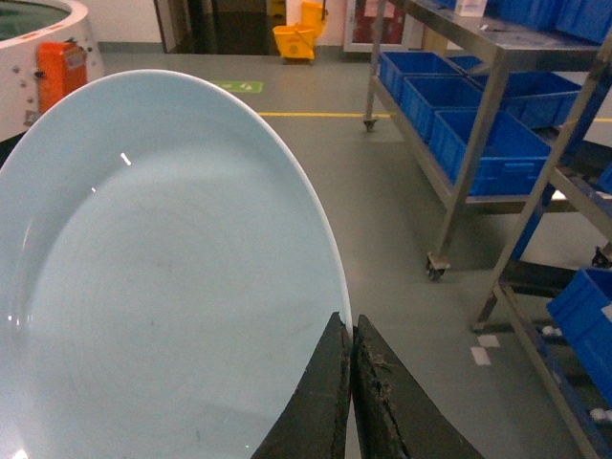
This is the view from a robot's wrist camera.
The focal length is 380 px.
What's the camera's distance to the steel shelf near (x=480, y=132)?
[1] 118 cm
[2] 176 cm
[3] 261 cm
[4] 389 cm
1
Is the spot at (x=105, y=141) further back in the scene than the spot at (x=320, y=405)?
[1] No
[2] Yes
2
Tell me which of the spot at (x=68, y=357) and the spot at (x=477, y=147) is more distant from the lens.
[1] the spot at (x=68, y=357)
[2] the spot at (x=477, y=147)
2
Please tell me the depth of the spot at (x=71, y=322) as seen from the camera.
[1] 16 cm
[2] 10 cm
1
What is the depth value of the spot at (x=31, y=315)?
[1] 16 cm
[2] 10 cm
1
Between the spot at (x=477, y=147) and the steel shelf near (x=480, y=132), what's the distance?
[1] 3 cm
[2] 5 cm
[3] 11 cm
2
